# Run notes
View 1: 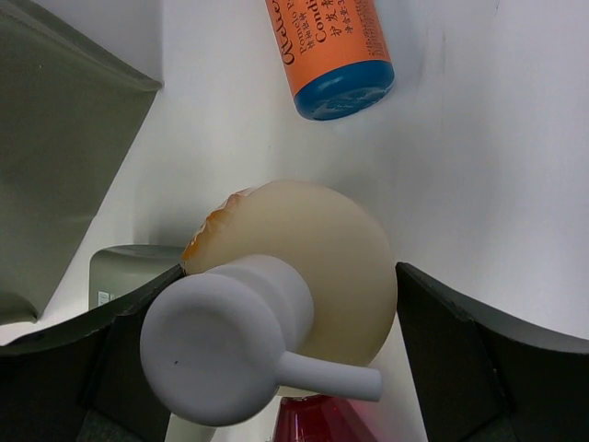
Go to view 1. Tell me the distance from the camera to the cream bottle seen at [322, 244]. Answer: 0.116 m.
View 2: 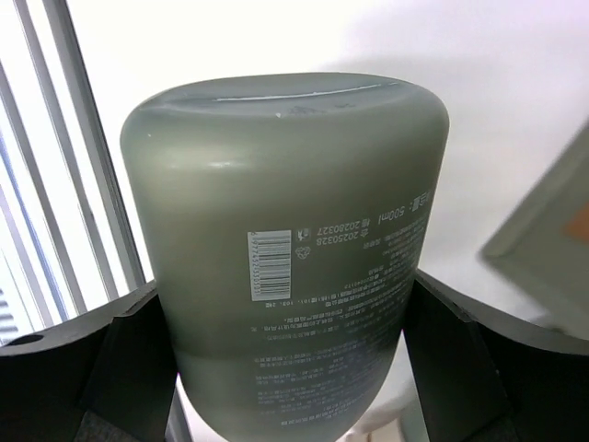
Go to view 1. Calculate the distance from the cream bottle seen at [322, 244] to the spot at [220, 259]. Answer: 0.033 m.
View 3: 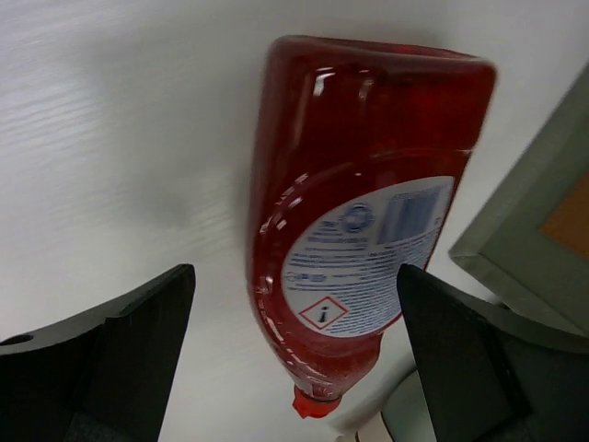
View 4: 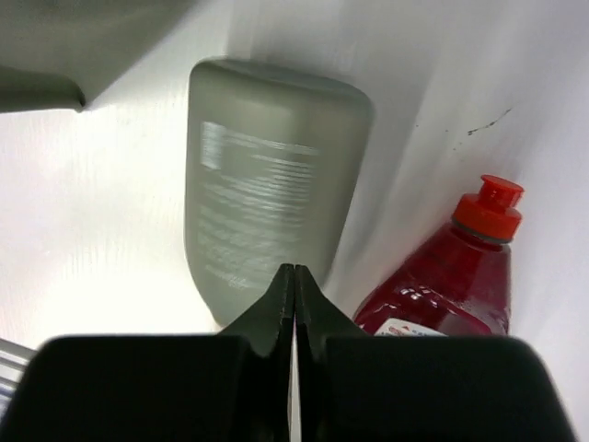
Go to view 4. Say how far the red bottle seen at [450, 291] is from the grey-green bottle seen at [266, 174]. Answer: 0.109 m.
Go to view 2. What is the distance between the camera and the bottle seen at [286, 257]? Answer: 0.082 m.
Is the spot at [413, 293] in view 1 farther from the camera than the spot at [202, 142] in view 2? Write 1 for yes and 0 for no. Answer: 1
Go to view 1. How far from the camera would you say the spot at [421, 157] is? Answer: 0.215 m.
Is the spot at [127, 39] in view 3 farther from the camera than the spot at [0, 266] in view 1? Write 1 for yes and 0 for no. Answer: 0
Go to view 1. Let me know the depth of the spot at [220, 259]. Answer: 0.117 m.
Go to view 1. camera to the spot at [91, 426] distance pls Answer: 0.075 m.
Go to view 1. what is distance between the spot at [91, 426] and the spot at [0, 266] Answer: 0.209 m.
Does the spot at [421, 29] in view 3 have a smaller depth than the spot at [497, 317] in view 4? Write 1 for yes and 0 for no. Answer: 1
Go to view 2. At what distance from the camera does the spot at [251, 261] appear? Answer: 0.082 m.
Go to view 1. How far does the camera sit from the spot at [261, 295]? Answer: 0.078 m.
